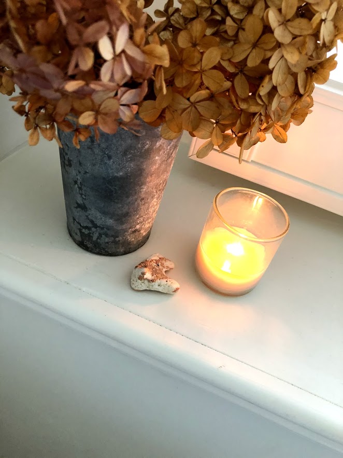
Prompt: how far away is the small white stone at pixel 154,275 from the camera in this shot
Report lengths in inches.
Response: 21.9

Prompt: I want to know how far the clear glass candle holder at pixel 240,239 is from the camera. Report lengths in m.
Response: 0.563

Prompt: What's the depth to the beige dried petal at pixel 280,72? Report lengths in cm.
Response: 42.1

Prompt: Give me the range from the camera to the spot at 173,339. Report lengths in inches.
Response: 20.9

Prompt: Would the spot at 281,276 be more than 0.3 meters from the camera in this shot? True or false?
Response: True

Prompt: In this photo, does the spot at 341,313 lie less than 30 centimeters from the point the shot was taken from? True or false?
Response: False

